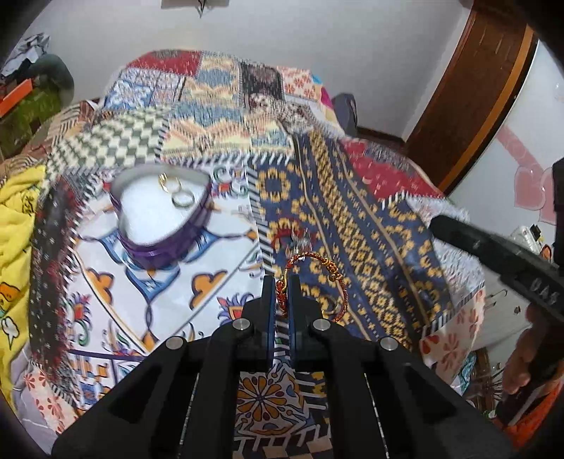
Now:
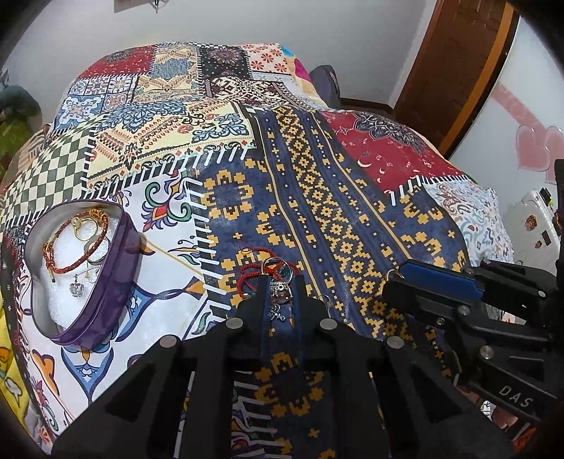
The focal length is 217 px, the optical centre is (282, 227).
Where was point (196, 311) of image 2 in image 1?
[250, 249]
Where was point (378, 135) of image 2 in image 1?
[380, 161]
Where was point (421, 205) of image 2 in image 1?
[402, 209]
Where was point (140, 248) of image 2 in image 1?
[209, 207]
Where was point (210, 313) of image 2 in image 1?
[260, 252]
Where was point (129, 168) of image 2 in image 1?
[202, 152]
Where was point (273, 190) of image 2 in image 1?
[303, 188]
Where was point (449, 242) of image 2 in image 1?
[419, 234]
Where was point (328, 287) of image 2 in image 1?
[334, 253]
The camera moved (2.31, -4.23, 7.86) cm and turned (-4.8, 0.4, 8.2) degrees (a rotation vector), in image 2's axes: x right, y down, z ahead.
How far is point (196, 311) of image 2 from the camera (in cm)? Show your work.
Same point in image 1: (250, 249)
Lens distortion: too large to triangulate
Depth by eye ~ 11.5 cm
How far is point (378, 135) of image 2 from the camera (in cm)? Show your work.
Same point in image 1: (380, 161)
Lens distortion: too large to triangulate
Depth by eye ~ 21.1 cm
